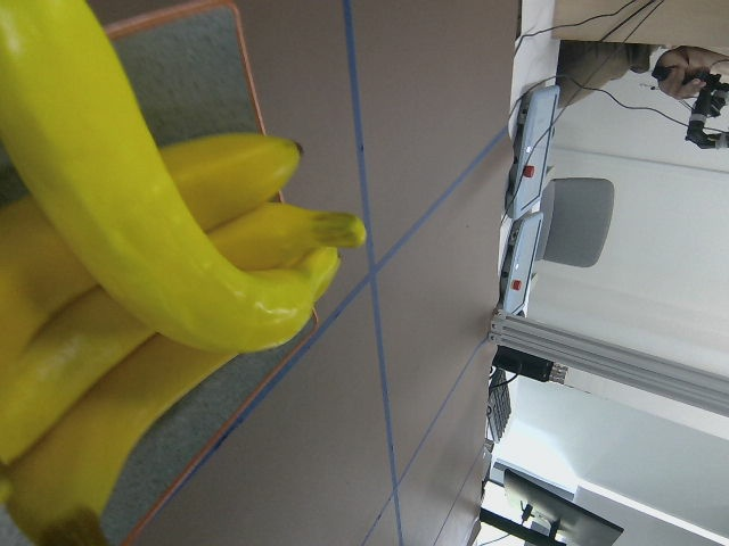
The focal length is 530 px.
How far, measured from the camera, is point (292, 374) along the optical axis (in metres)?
0.498

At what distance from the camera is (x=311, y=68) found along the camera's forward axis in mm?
421

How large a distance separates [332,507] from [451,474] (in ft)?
1.785

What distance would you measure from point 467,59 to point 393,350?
39.6 centimetres

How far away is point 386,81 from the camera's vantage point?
20.72 inches

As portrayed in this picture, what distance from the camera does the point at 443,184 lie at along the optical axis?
72.0cm

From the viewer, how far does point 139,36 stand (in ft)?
0.936

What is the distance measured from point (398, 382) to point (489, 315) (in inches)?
16.60

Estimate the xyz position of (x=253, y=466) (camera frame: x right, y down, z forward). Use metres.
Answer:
(-0.100, 0.173, 0.476)

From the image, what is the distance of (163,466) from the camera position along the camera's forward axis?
0.377 meters

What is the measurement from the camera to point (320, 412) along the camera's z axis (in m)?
0.565

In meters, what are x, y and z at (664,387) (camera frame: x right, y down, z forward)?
(0.488, 0.183, 0.857)

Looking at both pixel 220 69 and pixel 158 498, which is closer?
pixel 220 69

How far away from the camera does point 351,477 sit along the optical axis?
0.675 meters

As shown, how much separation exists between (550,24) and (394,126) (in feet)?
2.904

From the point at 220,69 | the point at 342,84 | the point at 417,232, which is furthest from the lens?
the point at 417,232

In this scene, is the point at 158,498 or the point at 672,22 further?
the point at 672,22

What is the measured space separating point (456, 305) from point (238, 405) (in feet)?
1.734

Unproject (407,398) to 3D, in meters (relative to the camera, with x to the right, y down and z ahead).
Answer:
(0.064, 0.184, 0.788)

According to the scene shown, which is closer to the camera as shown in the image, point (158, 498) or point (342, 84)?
point (158, 498)

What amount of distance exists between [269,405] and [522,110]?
1070 mm

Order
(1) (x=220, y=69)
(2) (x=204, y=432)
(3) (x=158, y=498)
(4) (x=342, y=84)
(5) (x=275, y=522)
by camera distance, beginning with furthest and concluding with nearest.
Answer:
(5) (x=275, y=522)
(4) (x=342, y=84)
(2) (x=204, y=432)
(3) (x=158, y=498)
(1) (x=220, y=69)

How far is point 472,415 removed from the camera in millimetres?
1163
